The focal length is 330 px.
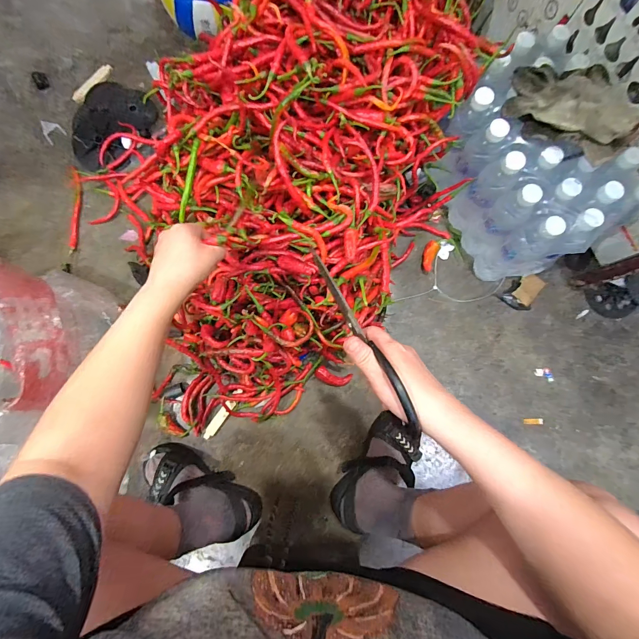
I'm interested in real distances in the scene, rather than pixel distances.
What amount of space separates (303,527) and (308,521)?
15 mm

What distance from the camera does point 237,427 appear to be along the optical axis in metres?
0.694

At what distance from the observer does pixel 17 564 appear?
17.7 cm

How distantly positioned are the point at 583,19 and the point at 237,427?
0.953 metres

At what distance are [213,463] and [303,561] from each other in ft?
0.849

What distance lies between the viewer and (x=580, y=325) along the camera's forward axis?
0.714 metres

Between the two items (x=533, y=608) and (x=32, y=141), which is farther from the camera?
(x=32, y=141)

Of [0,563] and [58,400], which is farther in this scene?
[58,400]

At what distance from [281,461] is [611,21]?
36.68 inches

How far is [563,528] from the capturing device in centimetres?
24.2

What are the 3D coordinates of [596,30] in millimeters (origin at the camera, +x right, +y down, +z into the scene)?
(448, -467, 545)

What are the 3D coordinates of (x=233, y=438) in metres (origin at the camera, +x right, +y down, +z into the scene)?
(-0.180, 0.249, 0.693)

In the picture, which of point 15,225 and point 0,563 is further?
point 15,225

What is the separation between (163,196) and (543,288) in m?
0.767

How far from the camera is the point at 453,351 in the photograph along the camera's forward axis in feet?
2.351

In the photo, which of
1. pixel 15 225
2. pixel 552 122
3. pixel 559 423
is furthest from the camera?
pixel 15 225

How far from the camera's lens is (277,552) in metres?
0.648

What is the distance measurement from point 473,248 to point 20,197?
1.018m

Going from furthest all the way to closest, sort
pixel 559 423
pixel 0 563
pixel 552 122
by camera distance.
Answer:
pixel 559 423 > pixel 552 122 > pixel 0 563

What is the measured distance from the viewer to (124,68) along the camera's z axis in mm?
818

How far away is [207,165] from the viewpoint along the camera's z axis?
0.558m

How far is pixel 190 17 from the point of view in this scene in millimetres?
706

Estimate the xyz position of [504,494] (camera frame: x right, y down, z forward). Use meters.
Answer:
(0.151, 0.142, 0.268)
